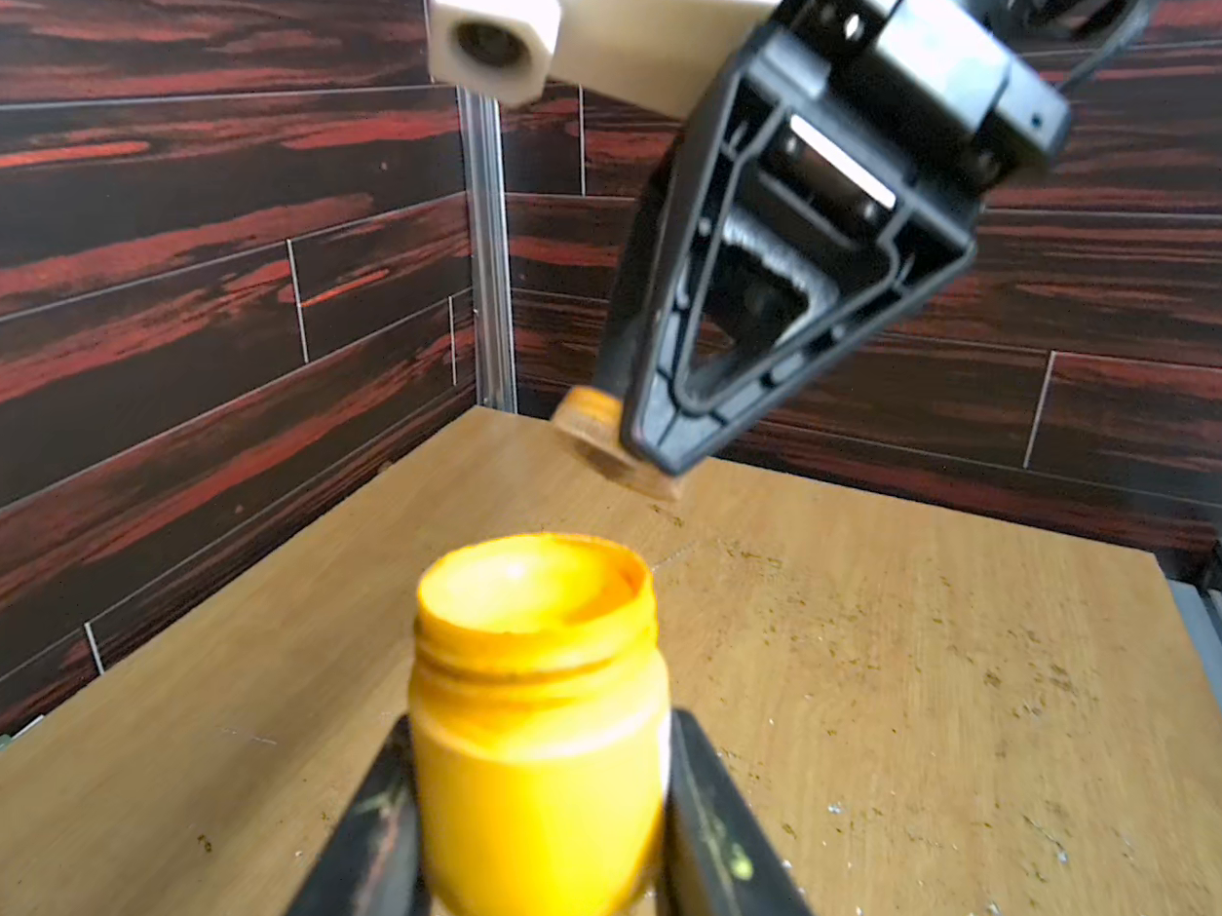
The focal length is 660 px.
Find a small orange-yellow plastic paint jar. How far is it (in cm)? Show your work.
Position in the image: (539, 705)
Edges: (413, 750), (668, 724)
Size in the image = √((668 - 413)² + (750 - 724)²) = 256 px
Physical size ≈ 2.9 cm
Depth = focal length × physical size / size in the image = 660 × 2.9 / 256 = 7.5 cm
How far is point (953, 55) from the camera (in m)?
0.134
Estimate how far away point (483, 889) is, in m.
0.070
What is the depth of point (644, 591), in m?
0.076
